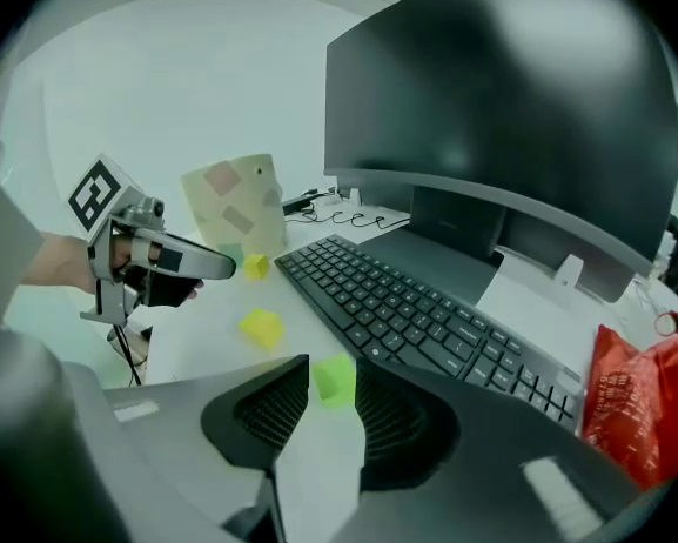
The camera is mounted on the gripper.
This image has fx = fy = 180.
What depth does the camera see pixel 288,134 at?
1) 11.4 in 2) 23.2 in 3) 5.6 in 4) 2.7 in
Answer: 2
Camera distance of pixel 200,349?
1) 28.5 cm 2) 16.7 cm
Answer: 2
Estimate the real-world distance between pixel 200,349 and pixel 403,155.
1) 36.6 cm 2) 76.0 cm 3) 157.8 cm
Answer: 1
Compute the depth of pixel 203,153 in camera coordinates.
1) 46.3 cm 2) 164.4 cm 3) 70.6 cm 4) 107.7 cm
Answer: 1
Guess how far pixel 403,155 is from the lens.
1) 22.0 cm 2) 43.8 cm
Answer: 1
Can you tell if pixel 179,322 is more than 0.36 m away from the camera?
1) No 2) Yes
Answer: 1
